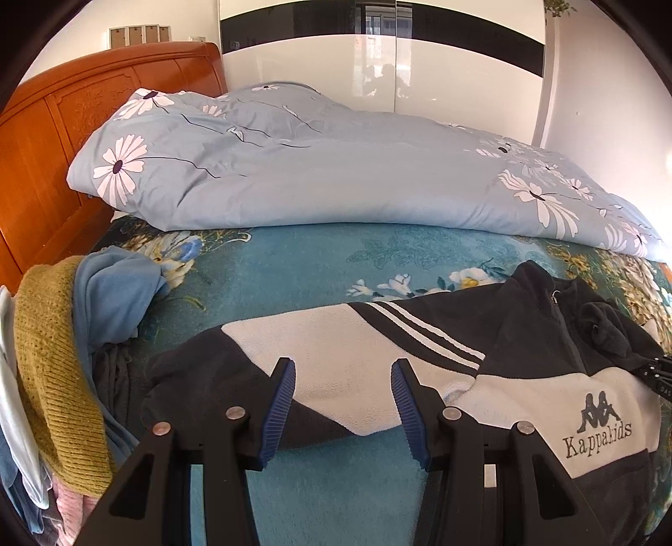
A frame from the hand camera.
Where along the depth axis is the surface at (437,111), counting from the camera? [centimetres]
That's 123.0 centimetres.
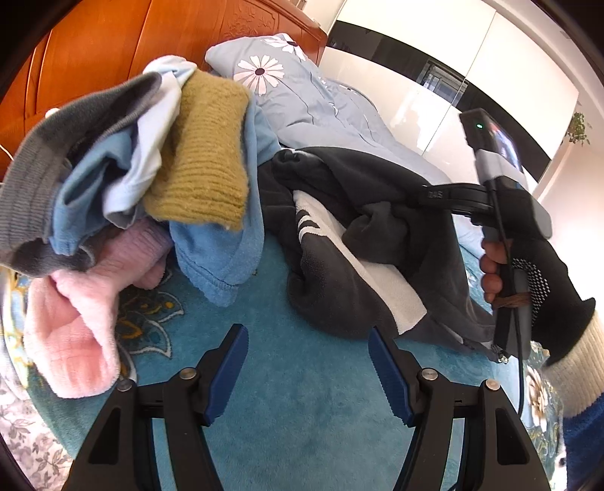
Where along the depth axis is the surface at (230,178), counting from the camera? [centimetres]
That's 12.1 centimetres.
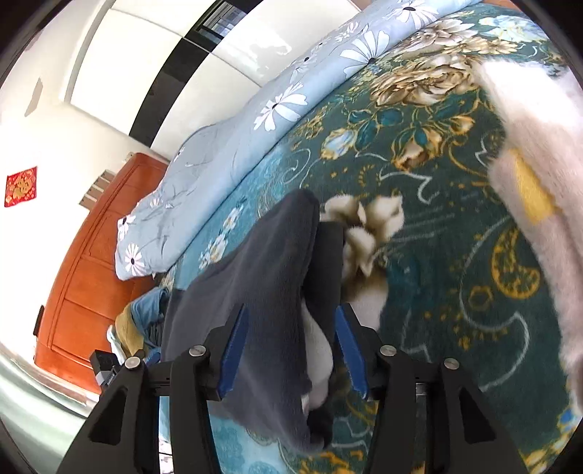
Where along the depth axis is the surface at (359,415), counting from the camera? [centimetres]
That's 12.8 centimetres.
